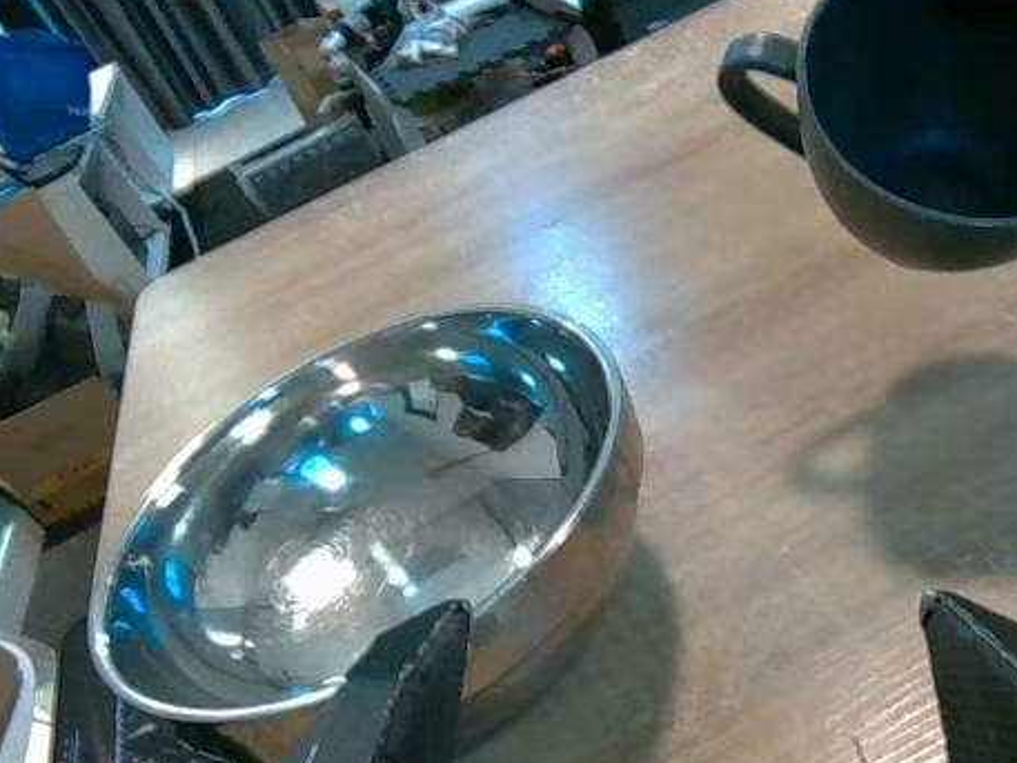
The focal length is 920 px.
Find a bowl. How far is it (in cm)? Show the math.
Location: (370, 510)
Opposite edges: (114, 564), (636, 505)
Apparent size = sqrt((636 - 114)^2 + (564 - 505)^2) = 525 px
Actual size: about 16.8 cm
Distance from the camera = focal length * actual size / apparent size = 920 * 16.8 / 525 = 29.4 cm
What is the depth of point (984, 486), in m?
0.297
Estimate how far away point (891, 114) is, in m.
0.290
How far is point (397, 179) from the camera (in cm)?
69.1
